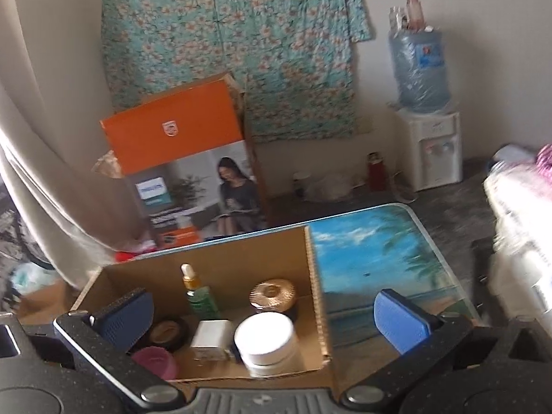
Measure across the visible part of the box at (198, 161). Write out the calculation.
True size ≈ 46.8 cm
Opposite edges: (123, 178), (252, 149)
Apparent size = √((252 - 123)² + (178 - 149)²) = 132 px
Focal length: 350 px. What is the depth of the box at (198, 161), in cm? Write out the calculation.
Distance from the camera = focal length × true size / apparent size = 350 × 46.8 / 132 = 124.1 cm
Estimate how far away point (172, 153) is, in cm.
114.0
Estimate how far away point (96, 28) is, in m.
1.572
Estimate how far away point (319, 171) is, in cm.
180.6
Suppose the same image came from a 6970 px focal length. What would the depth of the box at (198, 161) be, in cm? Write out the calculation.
Distance from the camera = focal length × true size / apparent size = 6970 × 46.8 / 132 = 2471.2 cm
